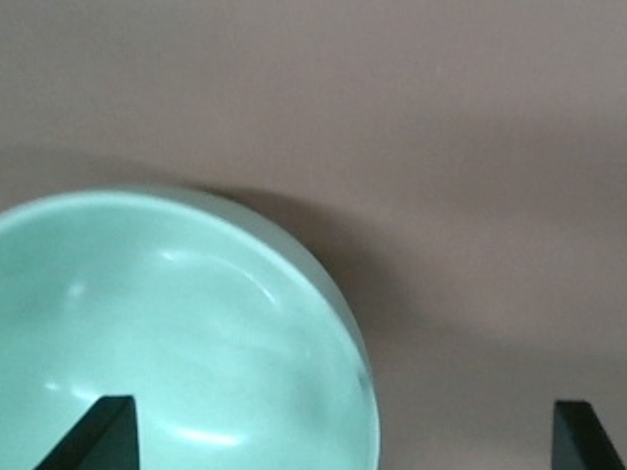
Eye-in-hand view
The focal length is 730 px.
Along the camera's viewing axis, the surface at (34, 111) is 9.8 in out.
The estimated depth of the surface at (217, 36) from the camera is 9.0 in.
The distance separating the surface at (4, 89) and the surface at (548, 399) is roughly 8.3 in.
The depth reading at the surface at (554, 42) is 8.2 in.
